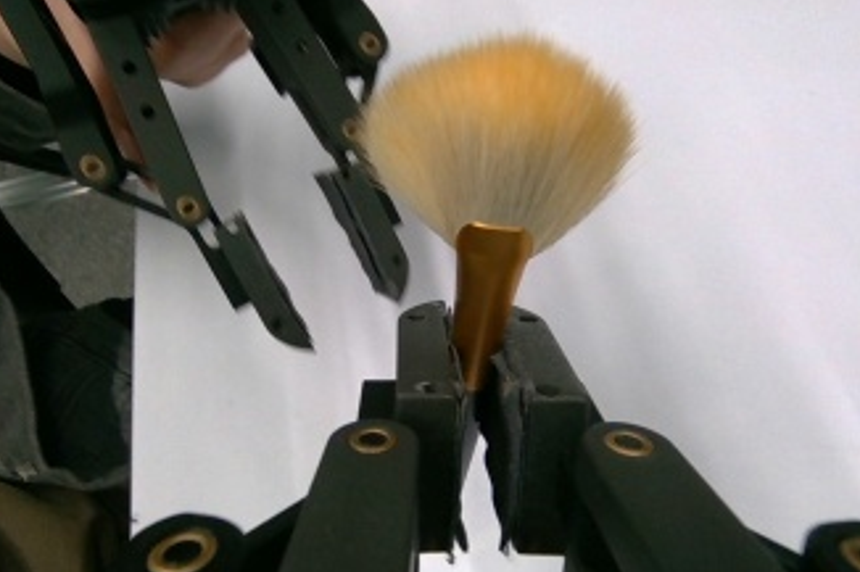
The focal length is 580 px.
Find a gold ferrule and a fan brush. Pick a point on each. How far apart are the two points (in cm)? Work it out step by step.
Gold ferrule: pixel (491, 246), depth ≈ 7.8 cm
Fan brush: pixel (497, 141), depth ≈ 7.4 cm
Gap in the image plane ≈ 1.3 cm
Depth gap = 7.8 - 7.4 = 0.4 cm
Distance = √(gap in the image plane² + depth gap²) = √(1.3² + 0.4²) = 1.4 cm
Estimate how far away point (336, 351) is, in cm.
25.0
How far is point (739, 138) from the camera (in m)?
0.267
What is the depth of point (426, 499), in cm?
7.6
